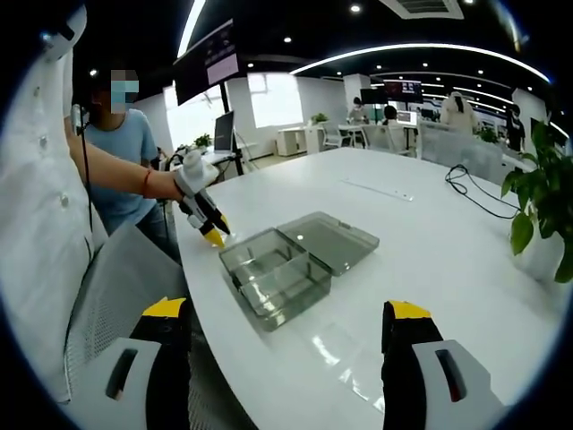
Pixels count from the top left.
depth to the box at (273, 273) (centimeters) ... 24.9
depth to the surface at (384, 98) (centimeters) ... 264.1
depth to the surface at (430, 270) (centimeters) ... 24.5
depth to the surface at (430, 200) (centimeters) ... 44.7
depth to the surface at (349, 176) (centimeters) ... 69.6
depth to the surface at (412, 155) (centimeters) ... 192.3
